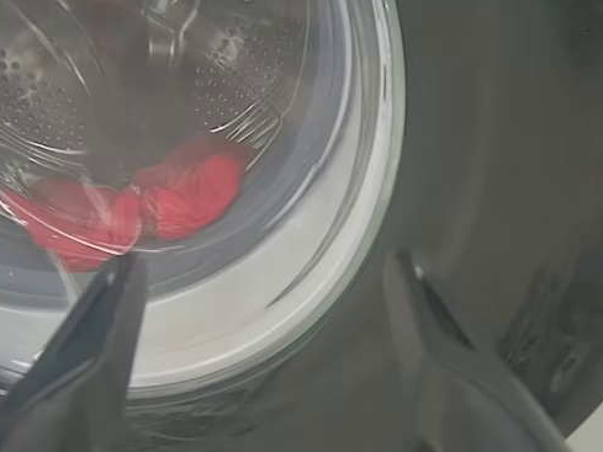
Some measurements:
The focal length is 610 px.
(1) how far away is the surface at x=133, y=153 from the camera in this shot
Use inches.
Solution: 14.8
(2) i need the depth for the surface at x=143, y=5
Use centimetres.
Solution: 32.5
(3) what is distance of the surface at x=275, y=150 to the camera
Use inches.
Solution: 14.6
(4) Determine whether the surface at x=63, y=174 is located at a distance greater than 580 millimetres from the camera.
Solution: nope
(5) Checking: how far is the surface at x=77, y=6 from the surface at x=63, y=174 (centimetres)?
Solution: 10.8
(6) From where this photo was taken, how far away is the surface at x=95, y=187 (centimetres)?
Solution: 38.2
